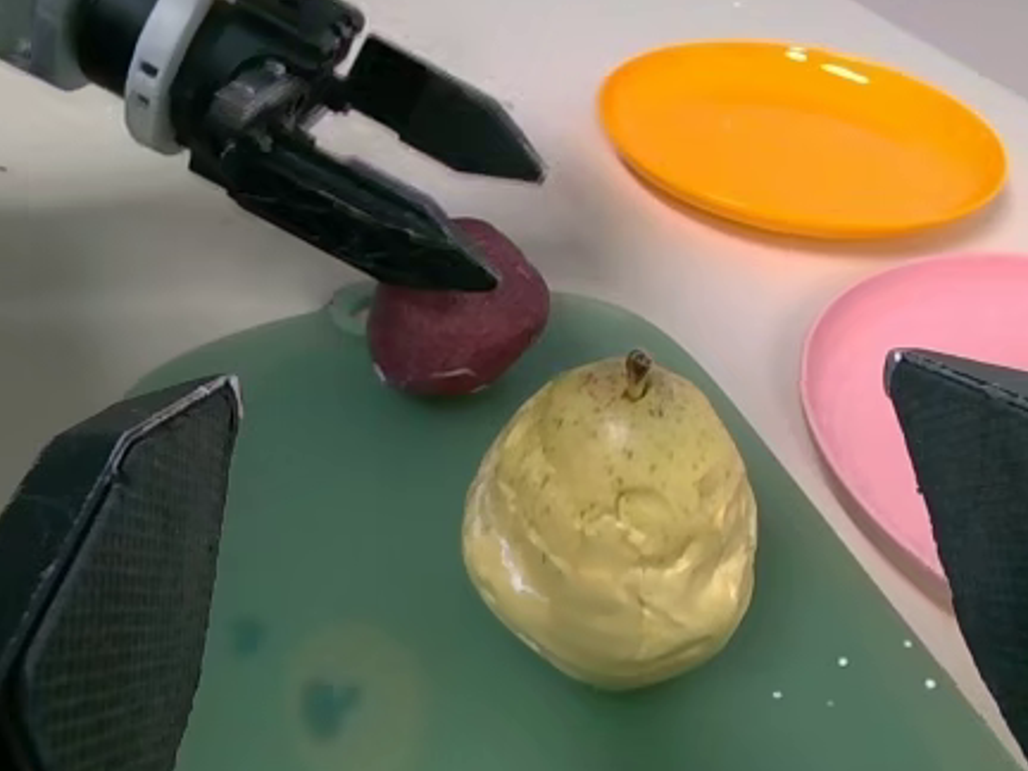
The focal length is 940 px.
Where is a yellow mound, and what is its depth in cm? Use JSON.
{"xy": [610, 519], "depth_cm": 19.9}
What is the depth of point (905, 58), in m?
0.580
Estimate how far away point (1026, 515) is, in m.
0.076
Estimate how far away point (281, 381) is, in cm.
31.7
